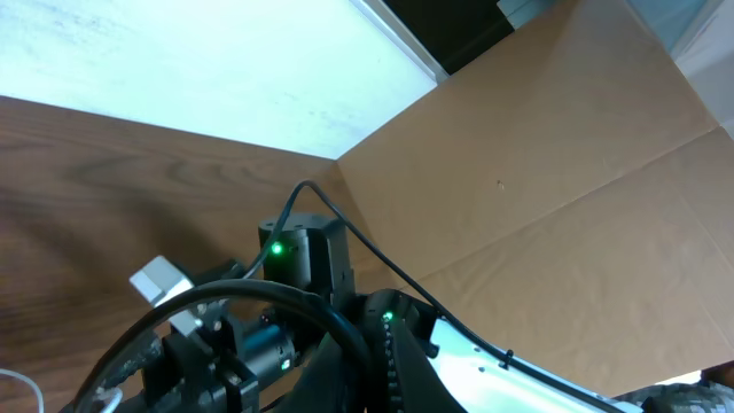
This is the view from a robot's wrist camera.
Looking through the camera, the spot at (632, 341) is about 78.5 cm away.
The segment joining the spot at (429, 211) and the spot at (613, 96) has a length of 47.8 cm.
Looking through the camera, the spot at (525, 258) is about 87.4 cm away.
Looking through the camera, the spot at (5, 149) is about 41.0 cm away.
From the lens, the spot at (613, 96) is about 79.1 cm away.
In camera coordinates, the spot at (216, 355) has a depth of 25.4 cm.
The distance between the camera and the spot at (429, 211) comes out to 97.3 cm.
